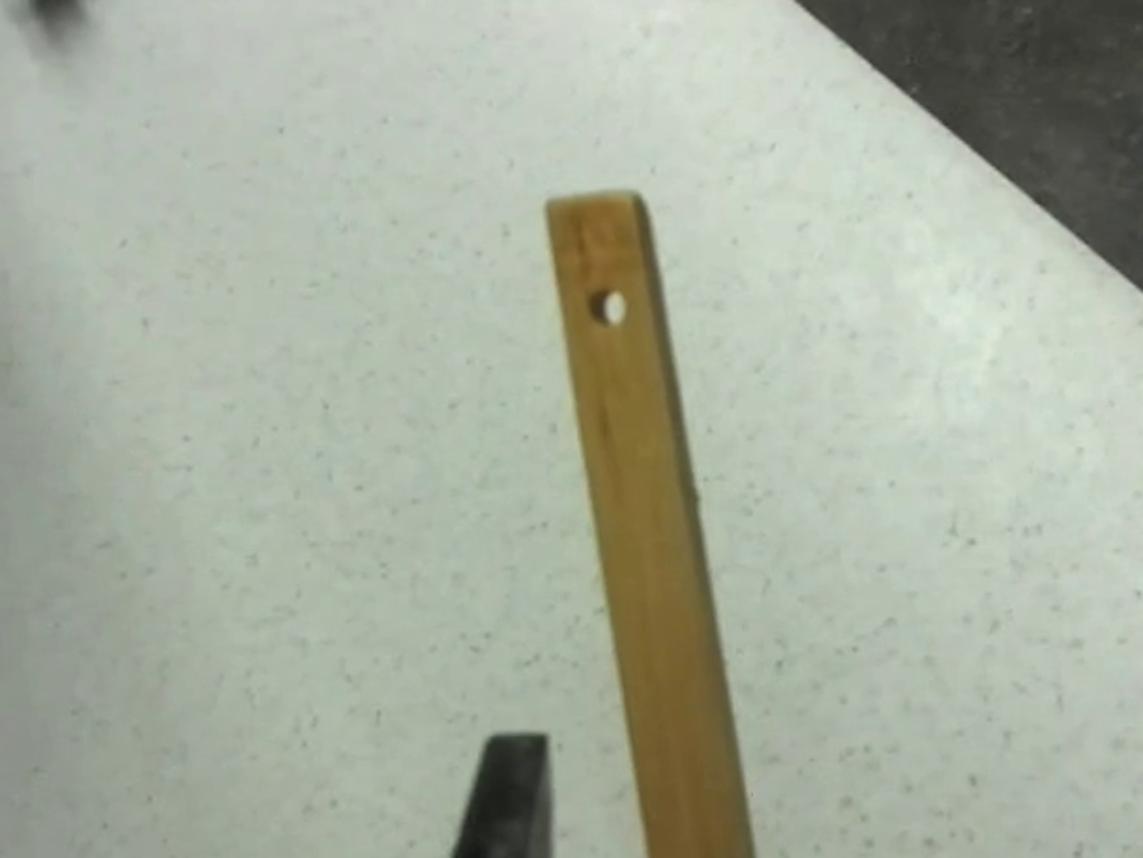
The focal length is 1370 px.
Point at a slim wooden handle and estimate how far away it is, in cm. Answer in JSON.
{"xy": [630, 413], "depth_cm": 17.5}
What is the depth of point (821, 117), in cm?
39.2
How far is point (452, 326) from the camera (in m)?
0.419
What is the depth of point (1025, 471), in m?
0.329
